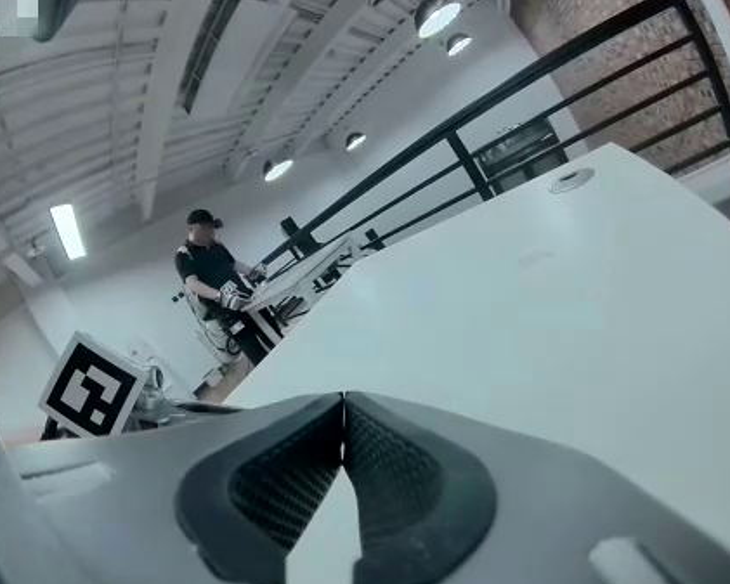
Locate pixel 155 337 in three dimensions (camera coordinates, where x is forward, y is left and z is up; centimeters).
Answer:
(313.4, 299.3, -71.1)

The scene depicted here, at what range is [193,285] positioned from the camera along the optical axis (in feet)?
5.290

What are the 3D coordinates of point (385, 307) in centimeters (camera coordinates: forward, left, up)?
(34.7, -2.8, -2.1)

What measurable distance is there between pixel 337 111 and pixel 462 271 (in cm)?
538.2

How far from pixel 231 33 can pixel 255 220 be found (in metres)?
3.351

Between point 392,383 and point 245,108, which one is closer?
point 392,383

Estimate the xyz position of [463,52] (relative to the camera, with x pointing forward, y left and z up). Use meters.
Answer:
(3.680, -1.964, 4.494)

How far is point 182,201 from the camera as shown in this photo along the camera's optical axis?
359.2 cm

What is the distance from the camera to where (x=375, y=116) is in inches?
197.56

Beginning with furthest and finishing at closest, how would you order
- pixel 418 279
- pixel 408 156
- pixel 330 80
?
pixel 330 80 → pixel 408 156 → pixel 418 279

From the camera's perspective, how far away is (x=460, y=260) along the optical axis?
0.319 meters

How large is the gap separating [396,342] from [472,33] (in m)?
6.100

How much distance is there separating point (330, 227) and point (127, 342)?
402.0cm

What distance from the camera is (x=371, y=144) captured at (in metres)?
5.425

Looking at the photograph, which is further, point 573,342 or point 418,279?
point 418,279

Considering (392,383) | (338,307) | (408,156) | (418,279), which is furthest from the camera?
(408,156)

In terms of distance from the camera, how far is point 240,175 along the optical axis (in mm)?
4309

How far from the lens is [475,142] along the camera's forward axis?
14.956ft

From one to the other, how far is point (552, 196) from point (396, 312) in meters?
0.249

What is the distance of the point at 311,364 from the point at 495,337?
9.34 inches

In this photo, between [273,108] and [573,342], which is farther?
[273,108]

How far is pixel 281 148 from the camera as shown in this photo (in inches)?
188.71

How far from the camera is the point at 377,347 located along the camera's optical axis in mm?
279
